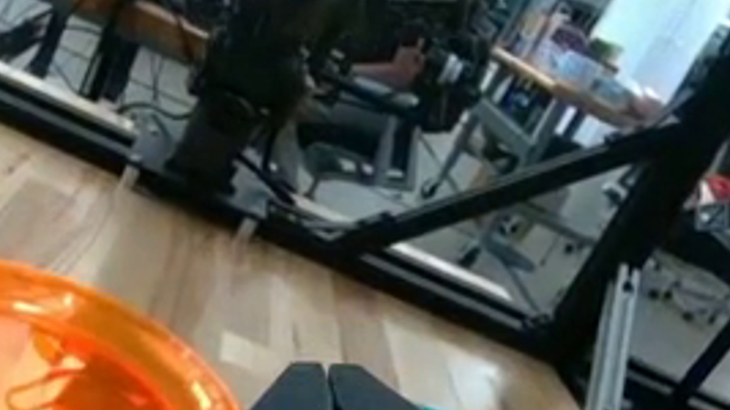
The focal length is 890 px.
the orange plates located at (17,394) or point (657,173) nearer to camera orange plates located at (17,394)
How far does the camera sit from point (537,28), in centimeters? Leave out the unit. 490.7
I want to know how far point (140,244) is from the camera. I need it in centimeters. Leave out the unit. 63.8
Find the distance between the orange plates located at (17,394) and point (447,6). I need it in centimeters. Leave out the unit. 40.0
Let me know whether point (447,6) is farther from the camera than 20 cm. Yes
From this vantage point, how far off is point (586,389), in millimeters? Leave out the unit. 817
